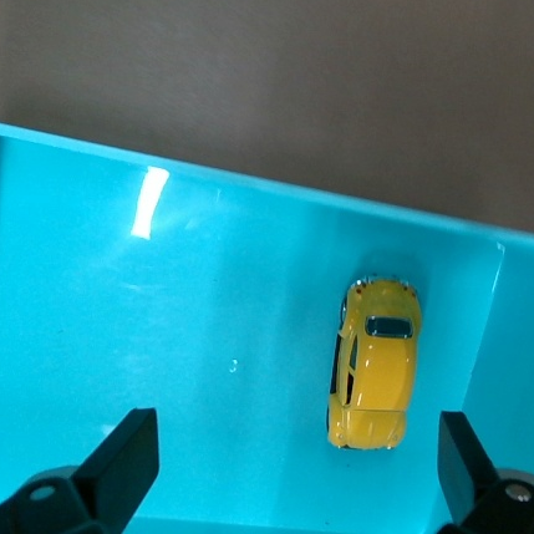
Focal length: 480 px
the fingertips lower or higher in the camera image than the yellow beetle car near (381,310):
lower
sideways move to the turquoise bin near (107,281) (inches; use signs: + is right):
-4.5
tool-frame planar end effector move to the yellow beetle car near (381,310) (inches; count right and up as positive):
(+1.5, +0.6)
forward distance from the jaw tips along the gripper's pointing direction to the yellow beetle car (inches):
3.8
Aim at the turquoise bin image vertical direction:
up
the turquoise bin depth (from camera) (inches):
10.5
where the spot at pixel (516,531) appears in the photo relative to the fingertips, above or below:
below
